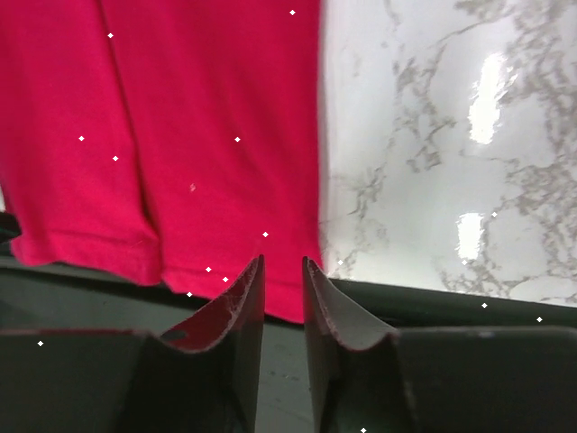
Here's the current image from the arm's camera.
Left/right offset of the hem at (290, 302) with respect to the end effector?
right 0.4 centimetres

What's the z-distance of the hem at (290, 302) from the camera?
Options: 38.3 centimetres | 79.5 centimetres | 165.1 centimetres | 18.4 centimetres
18.4 centimetres

